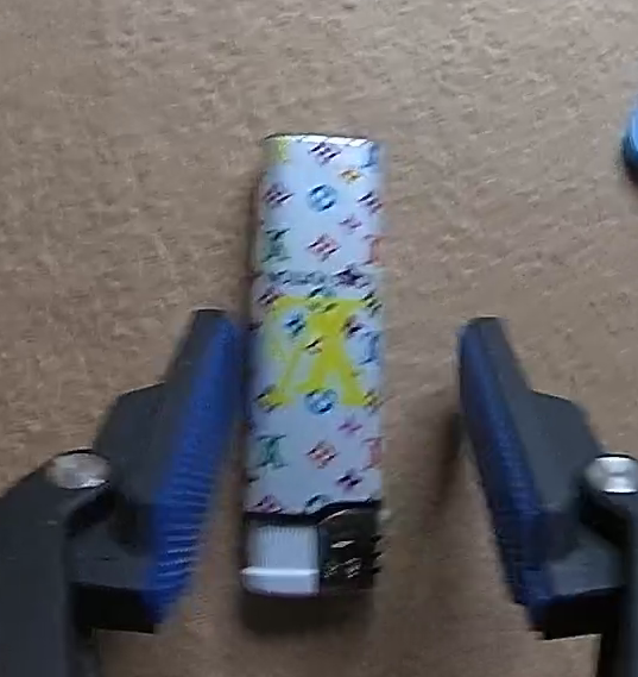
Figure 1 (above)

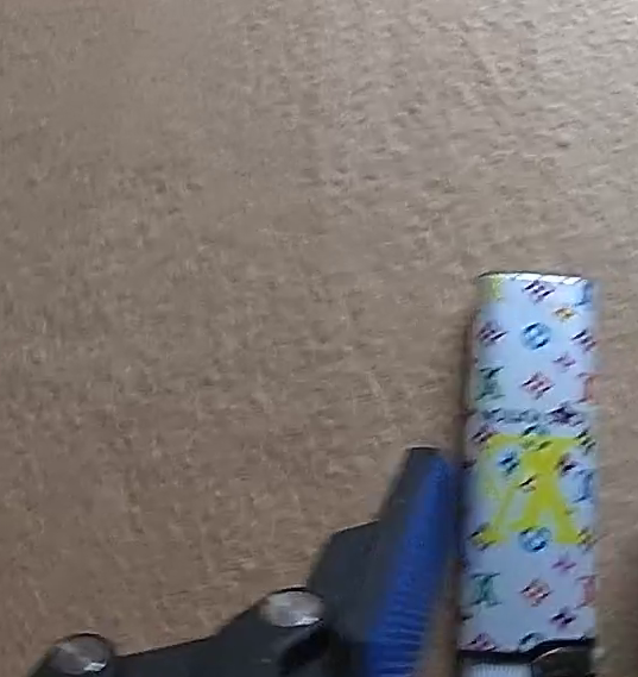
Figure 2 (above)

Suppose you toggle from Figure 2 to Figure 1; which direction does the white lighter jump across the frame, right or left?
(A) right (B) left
(B) left
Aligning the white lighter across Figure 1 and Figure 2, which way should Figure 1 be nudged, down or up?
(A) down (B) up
(A) down
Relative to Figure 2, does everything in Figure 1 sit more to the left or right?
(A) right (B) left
(B) left
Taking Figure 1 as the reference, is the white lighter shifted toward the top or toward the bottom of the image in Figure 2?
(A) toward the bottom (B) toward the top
(A) toward the bottom
